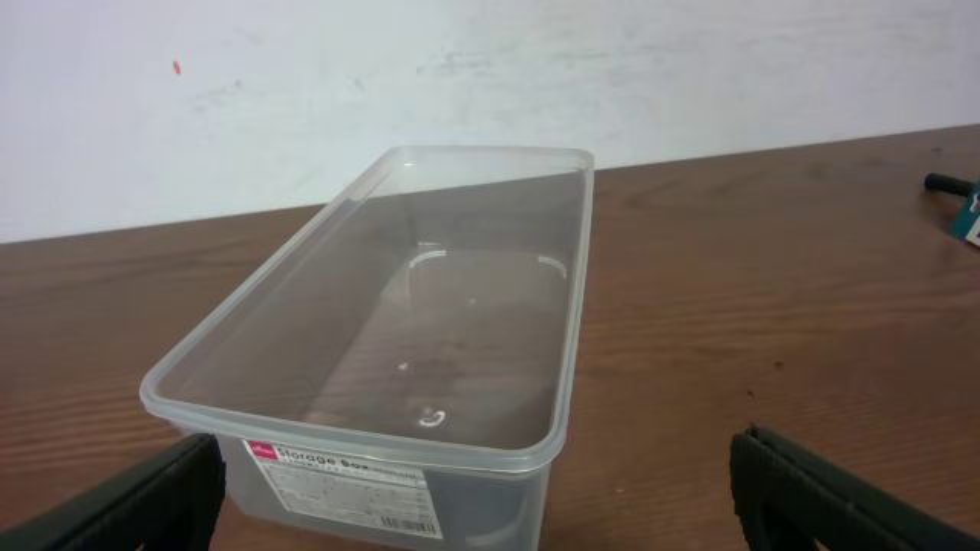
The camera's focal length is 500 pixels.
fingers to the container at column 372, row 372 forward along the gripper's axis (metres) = 0.22
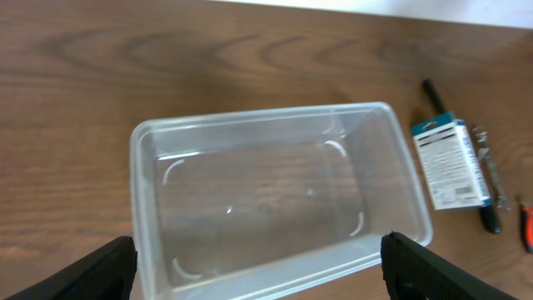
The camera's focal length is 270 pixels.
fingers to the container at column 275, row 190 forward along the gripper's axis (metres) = 0.25
